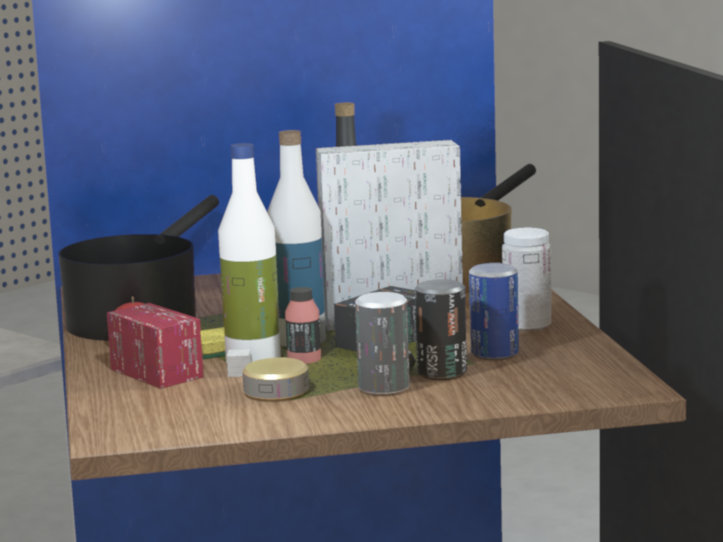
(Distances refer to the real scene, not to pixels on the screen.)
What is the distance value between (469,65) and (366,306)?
909 mm

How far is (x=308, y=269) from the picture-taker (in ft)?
7.769

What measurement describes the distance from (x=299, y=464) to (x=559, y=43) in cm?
257.7

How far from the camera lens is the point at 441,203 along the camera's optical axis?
244.4 cm

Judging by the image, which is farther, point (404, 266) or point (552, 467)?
point (552, 467)

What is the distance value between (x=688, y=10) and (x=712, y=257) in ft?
8.674

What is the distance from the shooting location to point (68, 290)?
2.474 m

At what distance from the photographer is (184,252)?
97.62 inches

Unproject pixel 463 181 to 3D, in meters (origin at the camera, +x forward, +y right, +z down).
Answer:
(2.976, 0.180, -0.157)

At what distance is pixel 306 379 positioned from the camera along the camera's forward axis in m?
2.172

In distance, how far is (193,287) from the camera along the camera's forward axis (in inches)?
99.49

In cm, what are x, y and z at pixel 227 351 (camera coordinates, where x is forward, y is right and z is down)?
(231.1, -18.3, 11.0)

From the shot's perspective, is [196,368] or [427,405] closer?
[427,405]

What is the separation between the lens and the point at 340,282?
2.448 metres

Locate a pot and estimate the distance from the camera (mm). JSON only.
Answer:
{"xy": [129, 280], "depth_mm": 2429}

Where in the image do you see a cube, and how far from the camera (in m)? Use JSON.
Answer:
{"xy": [237, 361], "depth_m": 2.257}

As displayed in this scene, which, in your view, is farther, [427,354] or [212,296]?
[212,296]

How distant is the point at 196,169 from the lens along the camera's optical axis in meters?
2.884

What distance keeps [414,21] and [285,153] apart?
2.092 feet
